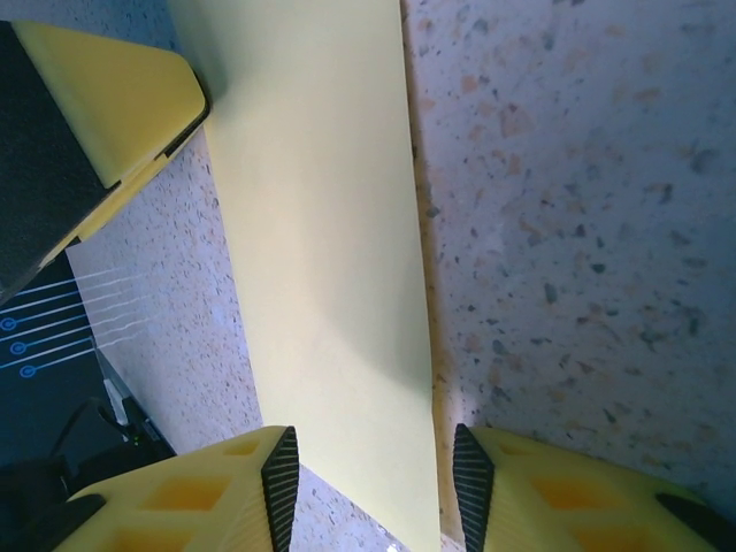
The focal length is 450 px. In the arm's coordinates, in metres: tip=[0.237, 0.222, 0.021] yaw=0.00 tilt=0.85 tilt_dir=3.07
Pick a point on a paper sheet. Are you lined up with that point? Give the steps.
Paper sheet: at (307, 127)
Where the gripper would land if lowered vertically: (430, 412)
Gap right in the image ≈ -0.040 m
Gap up in the image ≈ 0.061 m
Image right, in the arm's axes = (cos(yaw), sin(yaw)) = (cos(0.00), sin(0.00)) = (1.000, 0.000)
Image up, in the arm's axes = (-sin(yaw), cos(yaw)) = (0.000, 1.000)
Move = gap right × image right + gap up × image up = -0.040 × (1.000, 0.000) + 0.061 × (0.000, 1.000) = (-0.040, 0.061) m
Goal = tip + move = (0.237, 0.222) + (-0.040, 0.061) = (0.197, 0.283) m
Length of the move = √((-0.040)² + 0.061²) = 0.073 m
Lined up (within 0.02 m)? 0.073 ≥ 0.02, so no
